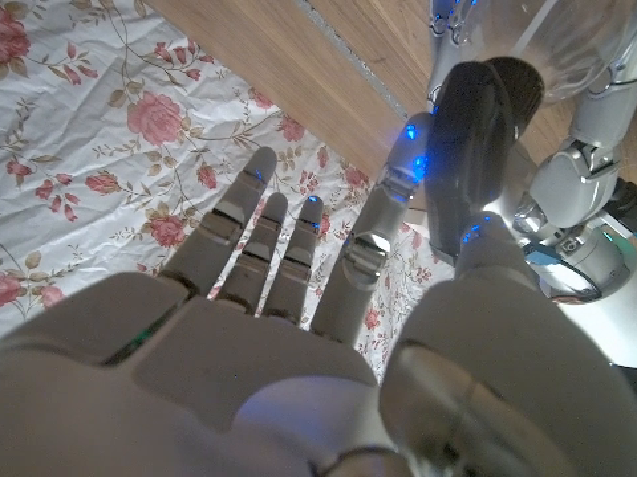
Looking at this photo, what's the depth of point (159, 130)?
49.6 centimeters

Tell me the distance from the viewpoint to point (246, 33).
43.0 centimeters

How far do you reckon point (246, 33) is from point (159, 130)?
20.5 centimeters

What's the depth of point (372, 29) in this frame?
33.8 centimeters

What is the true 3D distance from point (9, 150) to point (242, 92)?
35.8 centimeters

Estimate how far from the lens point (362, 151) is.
65.7 centimeters

